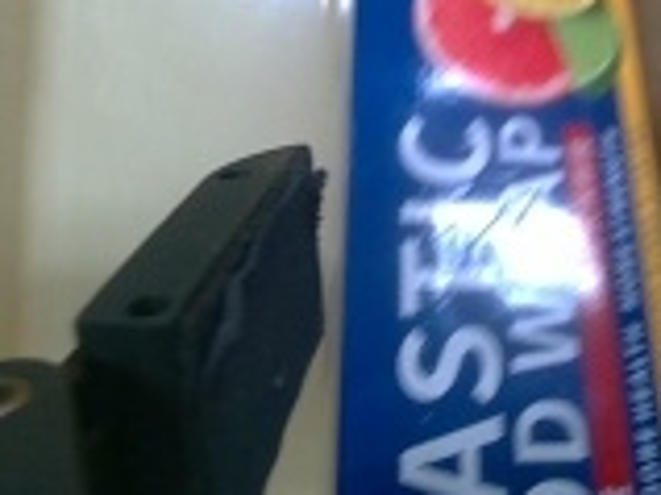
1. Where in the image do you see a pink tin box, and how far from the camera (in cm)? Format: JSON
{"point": null, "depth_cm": null}
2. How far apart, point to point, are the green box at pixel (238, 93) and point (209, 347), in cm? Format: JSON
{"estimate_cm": null}
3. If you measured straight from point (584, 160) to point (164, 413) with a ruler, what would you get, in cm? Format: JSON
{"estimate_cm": 8}
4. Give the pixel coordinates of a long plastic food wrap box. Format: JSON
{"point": [517, 276]}
